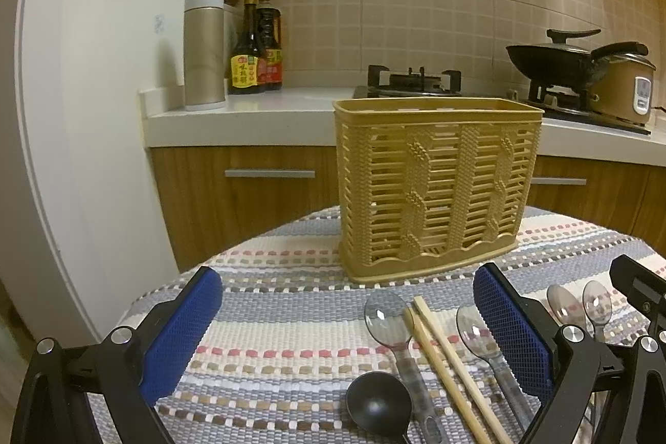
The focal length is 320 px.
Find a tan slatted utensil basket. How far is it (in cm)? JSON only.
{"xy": [433, 195], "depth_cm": 24.2}
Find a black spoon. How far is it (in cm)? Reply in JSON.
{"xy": [378, 402], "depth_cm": 14.3}
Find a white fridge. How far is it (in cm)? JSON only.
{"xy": [108, 109], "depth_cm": 35.1}
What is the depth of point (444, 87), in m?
0.734
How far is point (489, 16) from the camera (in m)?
0.875
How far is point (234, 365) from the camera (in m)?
0.178
